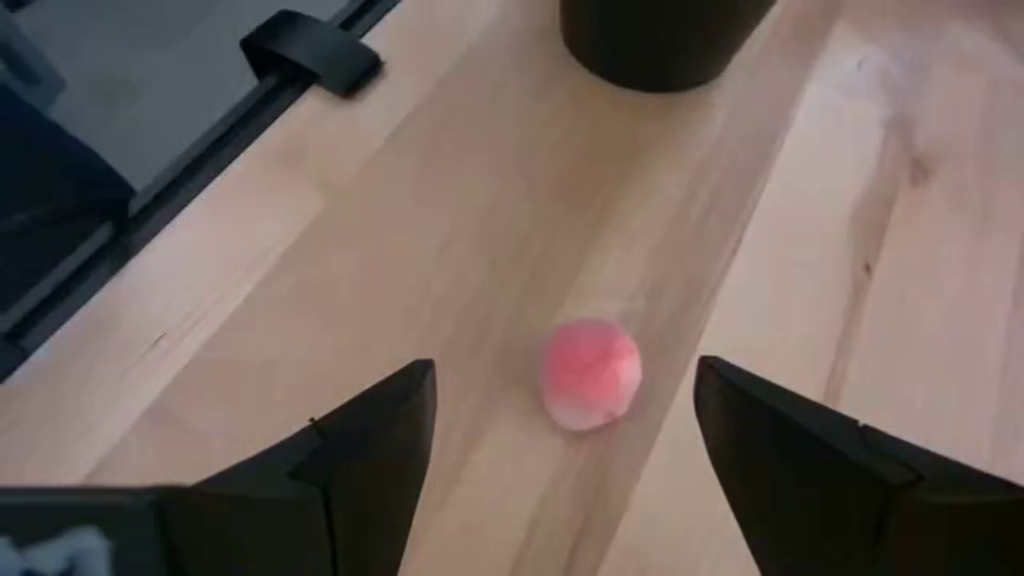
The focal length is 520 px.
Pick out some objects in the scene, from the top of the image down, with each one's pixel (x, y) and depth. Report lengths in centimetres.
- black cup: [645, 45], 19.8 cm
- black clamp: [333, 58], 21.1 cm
- pink pom-pom ball: [591, 368], 14.0 cm

